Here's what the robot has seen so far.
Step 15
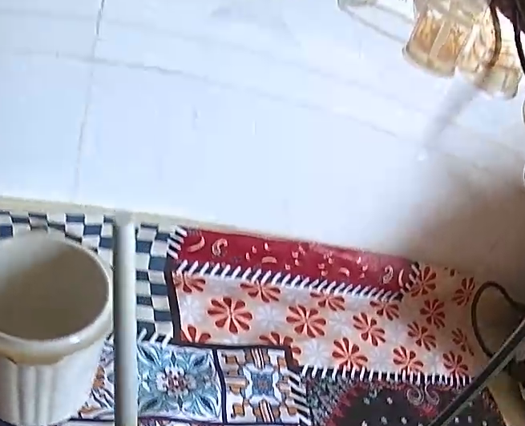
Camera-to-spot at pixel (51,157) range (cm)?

35.2

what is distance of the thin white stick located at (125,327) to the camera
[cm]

12.7

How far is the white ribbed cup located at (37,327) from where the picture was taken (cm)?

26.6

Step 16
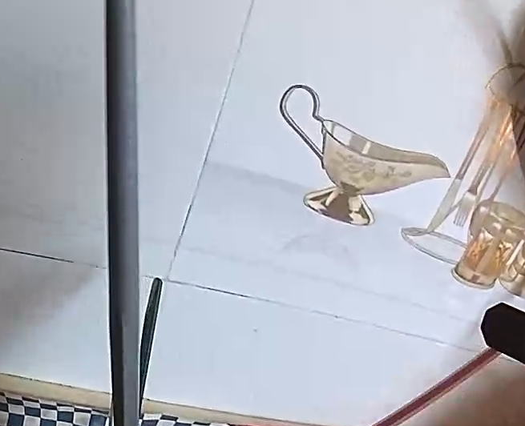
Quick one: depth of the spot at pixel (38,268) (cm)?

31.8

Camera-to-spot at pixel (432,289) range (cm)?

39.0

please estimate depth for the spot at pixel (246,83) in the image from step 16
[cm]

28.8

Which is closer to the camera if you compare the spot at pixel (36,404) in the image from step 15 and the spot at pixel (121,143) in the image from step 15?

spot at pixel (36,404) in the image from step 15

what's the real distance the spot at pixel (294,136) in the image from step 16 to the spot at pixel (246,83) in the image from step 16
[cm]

4.4

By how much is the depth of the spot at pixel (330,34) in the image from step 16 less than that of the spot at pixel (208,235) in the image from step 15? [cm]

13.2

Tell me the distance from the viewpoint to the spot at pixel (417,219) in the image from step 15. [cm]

47.2

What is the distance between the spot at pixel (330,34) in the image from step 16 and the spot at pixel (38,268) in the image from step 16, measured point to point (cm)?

25.0

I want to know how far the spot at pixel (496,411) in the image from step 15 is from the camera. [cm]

45.6

